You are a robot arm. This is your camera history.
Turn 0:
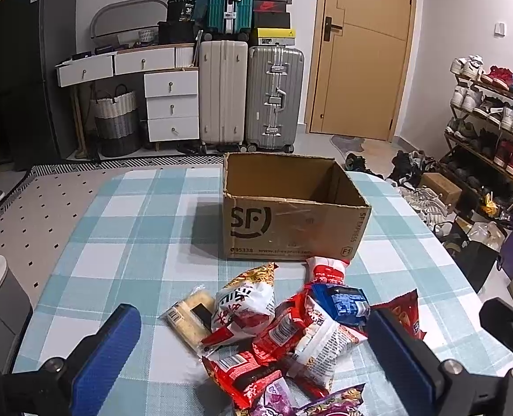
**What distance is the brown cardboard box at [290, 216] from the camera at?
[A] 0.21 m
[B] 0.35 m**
[B]

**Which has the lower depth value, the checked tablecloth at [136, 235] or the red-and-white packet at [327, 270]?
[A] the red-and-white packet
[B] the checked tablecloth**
[A]

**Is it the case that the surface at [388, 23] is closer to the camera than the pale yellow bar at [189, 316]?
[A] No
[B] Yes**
[A]

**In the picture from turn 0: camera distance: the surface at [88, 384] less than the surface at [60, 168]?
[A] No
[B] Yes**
[B]

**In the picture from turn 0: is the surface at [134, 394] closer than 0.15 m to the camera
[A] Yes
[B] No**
[B]

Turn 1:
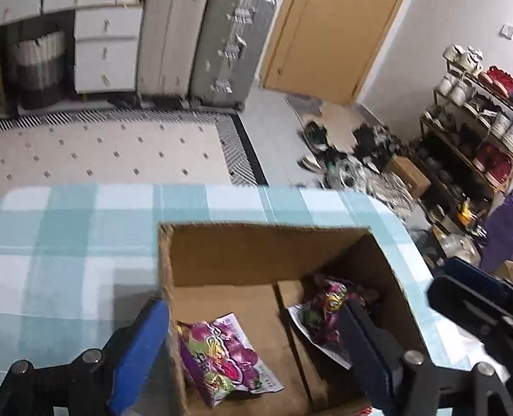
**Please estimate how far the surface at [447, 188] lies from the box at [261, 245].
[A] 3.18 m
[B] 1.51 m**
[B]

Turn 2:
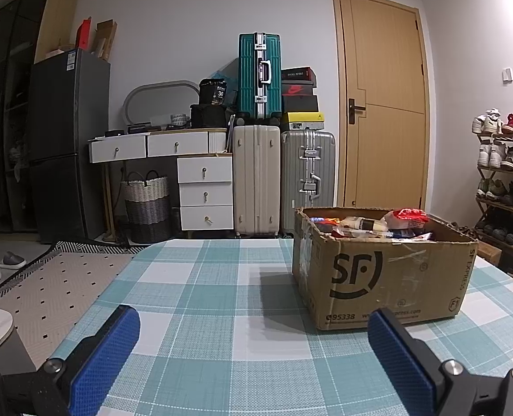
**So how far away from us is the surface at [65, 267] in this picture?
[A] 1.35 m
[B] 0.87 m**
[A]

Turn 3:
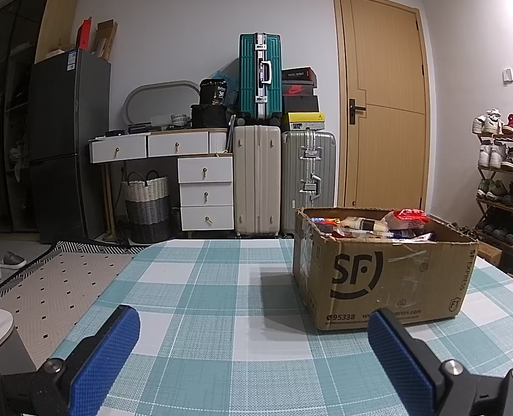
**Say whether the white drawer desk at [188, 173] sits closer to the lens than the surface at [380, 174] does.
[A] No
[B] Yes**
[B]

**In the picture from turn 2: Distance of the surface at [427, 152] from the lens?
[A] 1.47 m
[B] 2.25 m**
[B]

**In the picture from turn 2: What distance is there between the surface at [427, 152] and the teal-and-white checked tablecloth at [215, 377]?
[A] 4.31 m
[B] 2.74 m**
[B]

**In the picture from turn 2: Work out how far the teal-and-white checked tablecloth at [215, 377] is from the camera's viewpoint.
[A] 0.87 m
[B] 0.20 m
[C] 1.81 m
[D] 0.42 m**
[B]

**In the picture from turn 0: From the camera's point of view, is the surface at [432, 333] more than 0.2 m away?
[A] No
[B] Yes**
[B]

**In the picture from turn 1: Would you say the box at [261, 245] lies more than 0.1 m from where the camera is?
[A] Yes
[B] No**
[A]

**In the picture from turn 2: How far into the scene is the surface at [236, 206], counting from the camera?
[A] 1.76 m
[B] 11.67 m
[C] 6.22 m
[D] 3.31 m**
[A]

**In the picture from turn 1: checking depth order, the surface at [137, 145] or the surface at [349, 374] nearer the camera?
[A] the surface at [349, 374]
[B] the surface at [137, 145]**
[A]

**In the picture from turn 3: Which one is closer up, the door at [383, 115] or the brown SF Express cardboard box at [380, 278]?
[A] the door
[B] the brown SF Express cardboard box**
[B]

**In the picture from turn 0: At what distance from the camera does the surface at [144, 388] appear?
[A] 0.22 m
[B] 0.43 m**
[A]

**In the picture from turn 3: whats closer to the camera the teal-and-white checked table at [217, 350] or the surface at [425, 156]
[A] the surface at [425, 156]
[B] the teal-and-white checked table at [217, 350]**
[B]

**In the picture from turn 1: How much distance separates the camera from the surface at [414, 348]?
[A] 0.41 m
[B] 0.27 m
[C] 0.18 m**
[C]

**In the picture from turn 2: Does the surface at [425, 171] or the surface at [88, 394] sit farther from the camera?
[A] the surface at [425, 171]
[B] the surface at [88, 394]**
[A]

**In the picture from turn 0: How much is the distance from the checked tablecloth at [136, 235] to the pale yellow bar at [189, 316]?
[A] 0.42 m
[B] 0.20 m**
[B]

